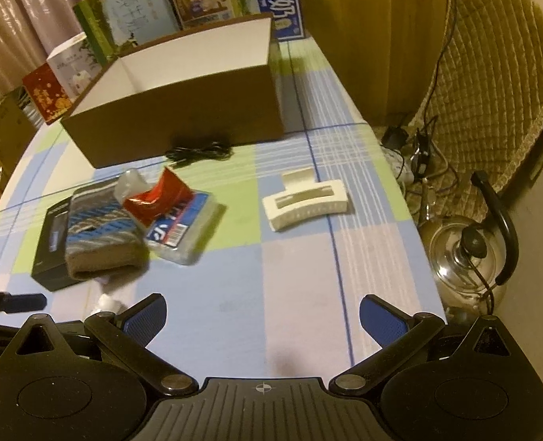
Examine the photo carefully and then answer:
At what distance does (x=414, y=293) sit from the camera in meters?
0.253

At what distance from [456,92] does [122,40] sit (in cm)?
86.0

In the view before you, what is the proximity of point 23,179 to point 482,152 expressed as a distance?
1125 mm

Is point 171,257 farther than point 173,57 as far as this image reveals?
No

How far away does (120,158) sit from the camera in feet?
1.437

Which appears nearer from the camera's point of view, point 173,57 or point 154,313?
point 154,313

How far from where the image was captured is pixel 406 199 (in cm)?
68.3

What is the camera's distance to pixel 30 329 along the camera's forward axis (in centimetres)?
6.1

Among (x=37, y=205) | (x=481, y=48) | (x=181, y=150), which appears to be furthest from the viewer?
(x=481, y=48)

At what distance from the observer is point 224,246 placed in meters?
0.323

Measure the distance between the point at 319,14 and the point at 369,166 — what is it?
1.833ft

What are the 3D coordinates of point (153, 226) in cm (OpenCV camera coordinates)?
(-13.5, 0.6, 31.9)

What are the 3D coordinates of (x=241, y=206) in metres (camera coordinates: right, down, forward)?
(-0.035, -0.017, 0.353)

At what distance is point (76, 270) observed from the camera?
10.74 inches

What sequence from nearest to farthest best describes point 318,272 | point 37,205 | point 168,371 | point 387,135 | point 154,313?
1. point 168,371
2. point 154,313
3. point 318,272
4. point 37,205
5. point 387,135

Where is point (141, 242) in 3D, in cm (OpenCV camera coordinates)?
(-15.6, 2.6, 32.9)

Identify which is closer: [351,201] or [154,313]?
[154,313]

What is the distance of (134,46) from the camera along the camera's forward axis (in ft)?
1.791

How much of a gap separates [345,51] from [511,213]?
65.4 cm

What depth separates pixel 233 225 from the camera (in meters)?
0.337

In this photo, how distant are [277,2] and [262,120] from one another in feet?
1.267

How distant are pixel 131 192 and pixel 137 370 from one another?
0.939 ft

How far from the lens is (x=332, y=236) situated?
307 mm
